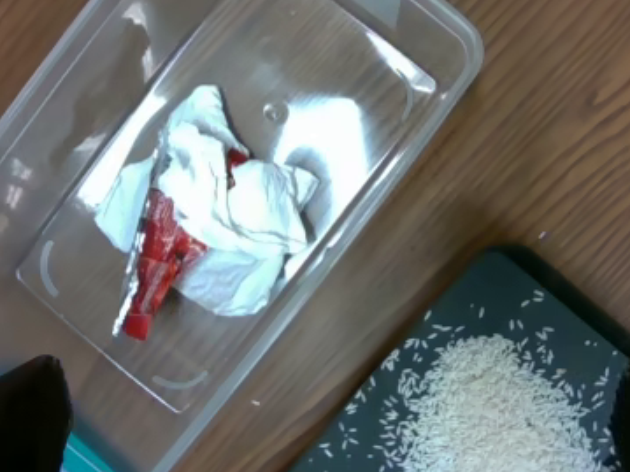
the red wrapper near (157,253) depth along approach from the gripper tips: 0.235 m
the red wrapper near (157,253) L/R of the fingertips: Left
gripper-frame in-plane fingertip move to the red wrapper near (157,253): 0.116 m left, 0.120 m down
